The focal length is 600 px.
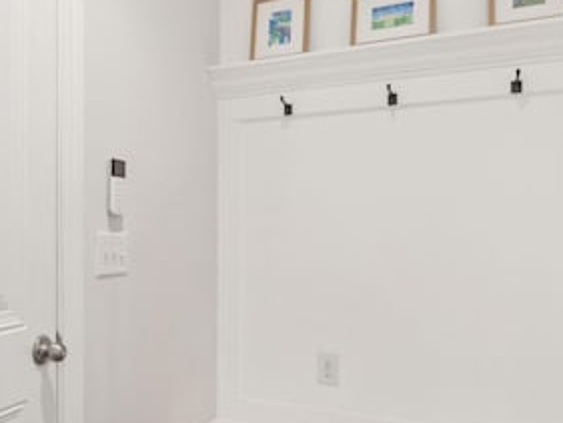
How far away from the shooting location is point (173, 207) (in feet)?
6.53

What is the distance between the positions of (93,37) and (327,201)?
109cm

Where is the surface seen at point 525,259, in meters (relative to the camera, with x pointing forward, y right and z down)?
(2.13, 0.75, 0.16)

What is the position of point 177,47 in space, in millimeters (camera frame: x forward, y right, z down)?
(2040, -365, -564)

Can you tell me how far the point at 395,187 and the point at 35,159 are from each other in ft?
4.35

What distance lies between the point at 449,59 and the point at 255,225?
876 mm

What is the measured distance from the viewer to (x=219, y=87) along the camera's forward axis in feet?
7.72

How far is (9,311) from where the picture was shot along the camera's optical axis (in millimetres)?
1230

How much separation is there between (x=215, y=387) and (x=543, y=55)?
161cm

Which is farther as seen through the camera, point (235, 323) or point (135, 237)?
point (235, 323)

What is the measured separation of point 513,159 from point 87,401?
154 centimetres

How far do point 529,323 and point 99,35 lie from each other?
161cm

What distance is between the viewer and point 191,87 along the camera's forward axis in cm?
215

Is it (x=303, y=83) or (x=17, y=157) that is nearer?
(x=17, y=157)

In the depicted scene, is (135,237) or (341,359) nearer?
(135,237)

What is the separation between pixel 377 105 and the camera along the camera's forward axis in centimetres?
224

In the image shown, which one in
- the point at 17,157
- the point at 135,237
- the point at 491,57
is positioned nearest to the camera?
the point at 17,157

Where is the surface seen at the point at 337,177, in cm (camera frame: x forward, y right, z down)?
(229, 18, -12)

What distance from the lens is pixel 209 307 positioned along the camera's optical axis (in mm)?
2306

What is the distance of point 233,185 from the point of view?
2.38 meters

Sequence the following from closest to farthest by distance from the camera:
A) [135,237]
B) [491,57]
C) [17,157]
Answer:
[17,157] < [135,237] < [491,57]

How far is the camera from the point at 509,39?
2.10m

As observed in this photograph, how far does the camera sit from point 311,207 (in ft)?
7.58
